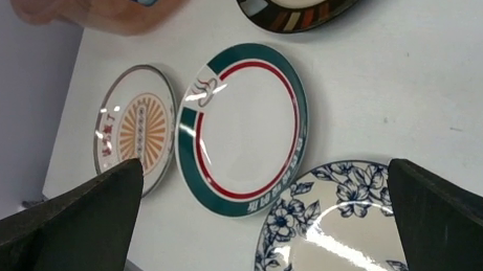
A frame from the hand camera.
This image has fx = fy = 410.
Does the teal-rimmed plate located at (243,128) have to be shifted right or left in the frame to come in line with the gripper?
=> right
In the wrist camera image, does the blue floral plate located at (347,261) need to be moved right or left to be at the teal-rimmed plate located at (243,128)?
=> left
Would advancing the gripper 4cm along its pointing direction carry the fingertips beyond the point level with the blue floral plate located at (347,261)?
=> no
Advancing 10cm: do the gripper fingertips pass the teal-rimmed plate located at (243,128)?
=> no
